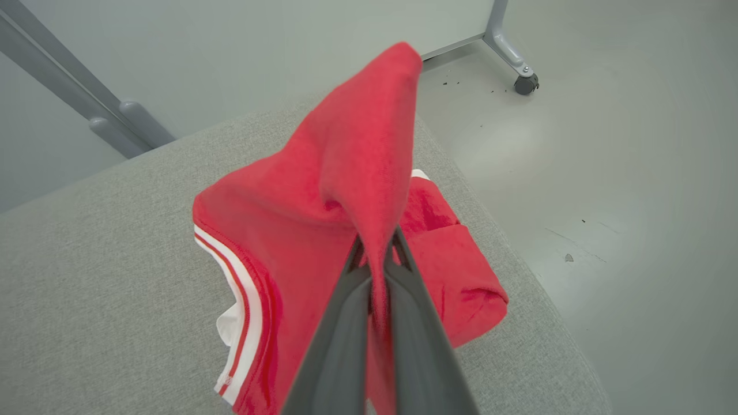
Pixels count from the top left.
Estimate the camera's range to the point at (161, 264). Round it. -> Approx. 26 cm.
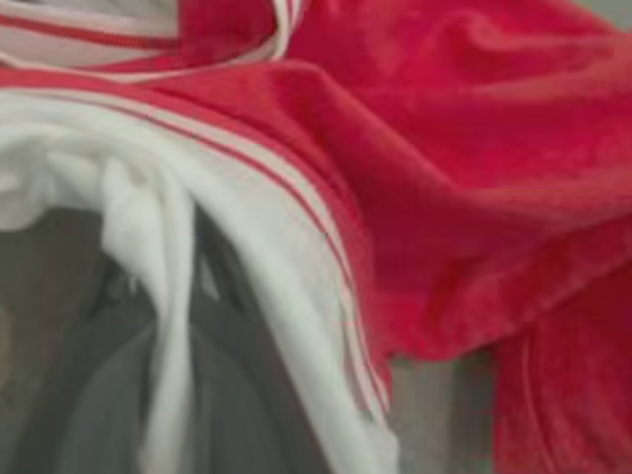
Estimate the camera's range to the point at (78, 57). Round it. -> Approx. 13 cm.
